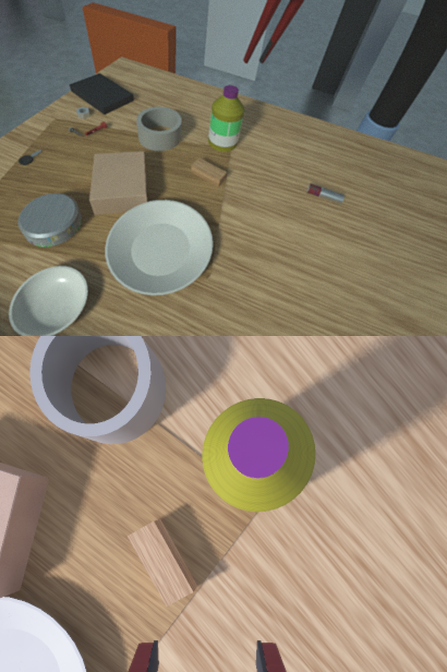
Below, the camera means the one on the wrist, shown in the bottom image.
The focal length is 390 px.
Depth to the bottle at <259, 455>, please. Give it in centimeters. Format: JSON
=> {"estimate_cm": 20}
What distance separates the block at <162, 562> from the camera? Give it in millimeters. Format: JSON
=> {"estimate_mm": 323}
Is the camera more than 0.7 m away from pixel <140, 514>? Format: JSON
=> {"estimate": false}
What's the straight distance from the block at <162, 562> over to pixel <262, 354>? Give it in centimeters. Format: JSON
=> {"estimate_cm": 19}
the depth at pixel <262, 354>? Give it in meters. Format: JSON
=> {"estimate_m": 0.34}
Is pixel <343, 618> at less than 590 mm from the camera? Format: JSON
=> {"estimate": true}
